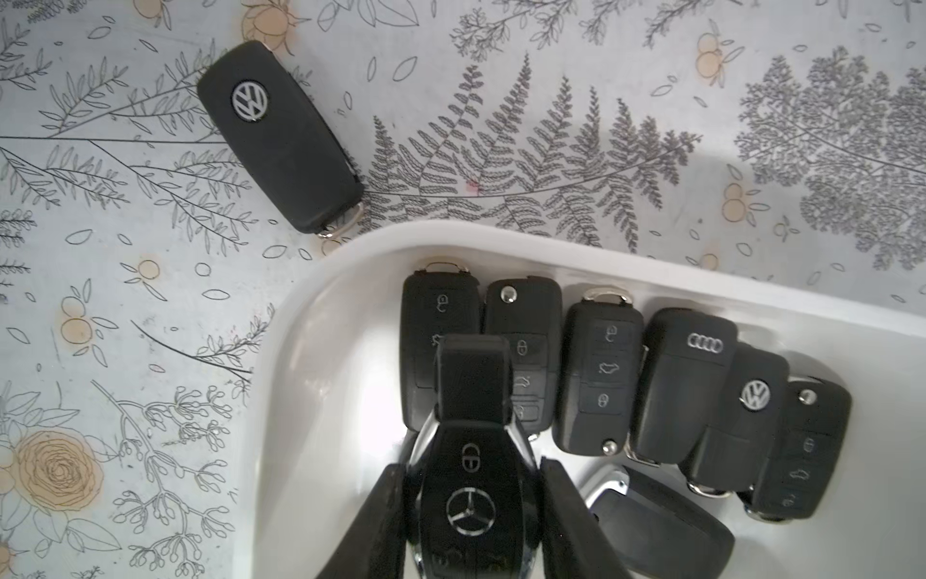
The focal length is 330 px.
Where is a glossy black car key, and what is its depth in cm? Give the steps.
Position in the image: (721, 465)
Edges: (705, 496), (775, 354)
Size in pixels = sqrt((775 - 705)^2 + (496 - 354)^2) = 158 px
Actual size: about 6.9 cm
Depth = focal length * actual size / size in pixels = 330 * 6.9 / 158 = 14.4 cm
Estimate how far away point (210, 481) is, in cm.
15.6
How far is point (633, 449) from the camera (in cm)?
14.7
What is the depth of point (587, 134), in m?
0.14
